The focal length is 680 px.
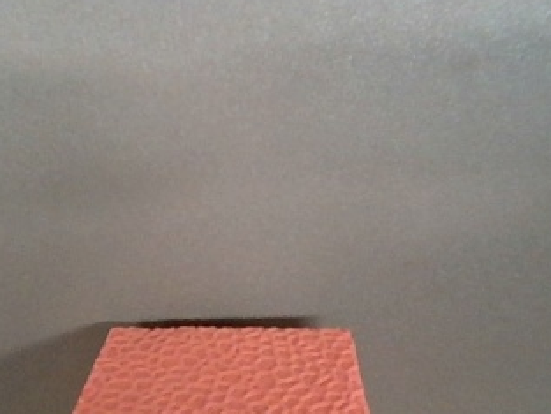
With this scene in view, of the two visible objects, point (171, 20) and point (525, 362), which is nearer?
point (171, 20)

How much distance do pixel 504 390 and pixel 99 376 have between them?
11.5cm

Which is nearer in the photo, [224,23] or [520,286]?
[224,23]

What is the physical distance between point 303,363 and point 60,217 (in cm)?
6.7

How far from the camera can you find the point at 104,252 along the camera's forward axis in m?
0.166

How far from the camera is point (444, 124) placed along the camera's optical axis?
17.0 centimetres

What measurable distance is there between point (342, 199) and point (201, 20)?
0.054 meters

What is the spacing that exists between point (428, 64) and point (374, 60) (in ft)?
0.044

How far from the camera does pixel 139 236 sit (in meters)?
0.167

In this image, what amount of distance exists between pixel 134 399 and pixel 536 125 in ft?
0.383

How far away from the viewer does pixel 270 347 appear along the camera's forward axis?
0.518 ft

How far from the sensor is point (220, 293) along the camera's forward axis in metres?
0.173

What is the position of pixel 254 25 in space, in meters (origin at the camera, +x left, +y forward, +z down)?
(0.005, 0.158, -0.041)

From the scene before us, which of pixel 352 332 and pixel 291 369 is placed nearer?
pixel 291 369

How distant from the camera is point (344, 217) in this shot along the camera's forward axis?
0.172 meters

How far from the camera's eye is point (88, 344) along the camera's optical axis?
172 mm

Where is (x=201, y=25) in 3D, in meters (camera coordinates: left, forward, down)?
(0.017, 0.157, -0.040)

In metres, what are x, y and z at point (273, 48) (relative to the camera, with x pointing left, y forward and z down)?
(0.000, 0.160, -0.036)

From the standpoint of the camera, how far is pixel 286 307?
0.176 metres

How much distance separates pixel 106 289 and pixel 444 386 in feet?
0.316

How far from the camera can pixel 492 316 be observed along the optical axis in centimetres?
18.4
